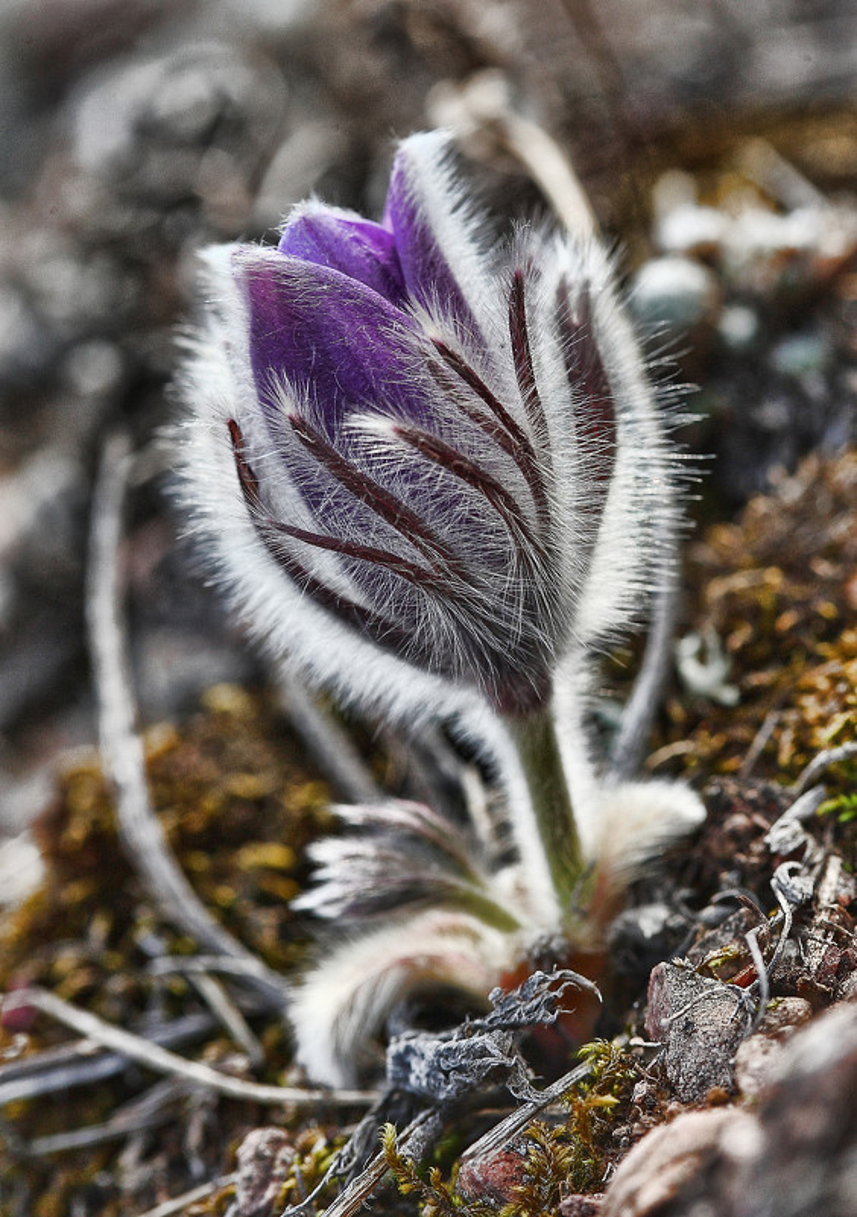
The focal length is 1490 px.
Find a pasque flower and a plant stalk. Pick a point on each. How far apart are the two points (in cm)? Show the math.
Pasque flower: at (435, 521), depth ≈ 10.3 cm
Plant stalk: at (550, 802), depth ≈ 11.6 cm
Offset in the image plane ≈ 2.3 cm
Depth offset = 11.6 - 10.3 = 1.3 cm
Total distance = sqrt(offset in the image plane^2 + depth offset^2) = sqrt(2.3^2 + 1.3^2) = 2.6 cm
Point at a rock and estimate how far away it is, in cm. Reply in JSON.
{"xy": [695, 1029], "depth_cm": 9.9}
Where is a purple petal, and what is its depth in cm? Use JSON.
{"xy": [328, 341], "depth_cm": 10.1}
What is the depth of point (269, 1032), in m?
0.131
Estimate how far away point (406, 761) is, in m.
0.145
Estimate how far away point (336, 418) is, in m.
0.102
